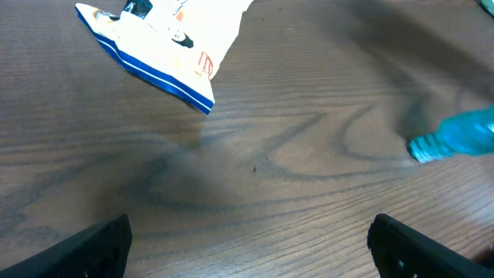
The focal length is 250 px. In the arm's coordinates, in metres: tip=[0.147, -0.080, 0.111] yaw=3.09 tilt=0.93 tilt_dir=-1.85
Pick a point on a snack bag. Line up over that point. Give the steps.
Snack bag: pixel (168, 38)
Spot straight below the gripper: (204, 242)
Error right in the image ≈ -0.047 m
Error up in the image ≈ 0.138 m
Image right, in the arm's axes = (cos(yaw), sin(yaw)) = (cos(3.09), sin(3.09)) = (-0.999, 0.052)
Image up, in the arm's axes = (-sin(yaw), cos(yaw)) = (-0.052, -0.999)
Move = error right · image right + error up · image up = -0.047 · (-0.999, 0.052) + 0.138 · (-0.052, -0.999) = (0.040, -0.140) m
Target = tip + move = (0.147, -0.080) + (0.040, -0.140) = (0.187, -0.220) m
Distance to move = √(0.040² + (-0.140)²) = 0.146 m
Lined up before moving (within 0.02 m)? 0.146 ≥ 0.02, so no
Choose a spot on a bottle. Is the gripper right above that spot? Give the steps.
Bottle: pixel (464, 136)
Spot straight below the gripper: (204, 242)
Error right in the image ≈ 0.246 m
Error up in the image ≈ 0.101 m
Image right, in the arm's axes = (cos(yaw), sin(yaw)) = (cos(3.09), sin(3.09)) = (-0.999, 0.052)
Image up, in the arm's axes = (-sin(yaw), cos(yaw)) = (-0.052, -0.999)
Move = error right · image right + error up · image up = 0.246 · (-0.999, 0.052) + 0.101 · (-0.052, -0.999) = (-0.251, -0.088) m
Target = tip + move = (0.147, -0.080) + (-0.251, -0.088) = (-0.104, -0.168) m
Distance to move = √((-0.251)² + (-0.088)²) = 0.266 m
Lined up (within 0.02 m)? 0.266 ≥ 0.02, so no
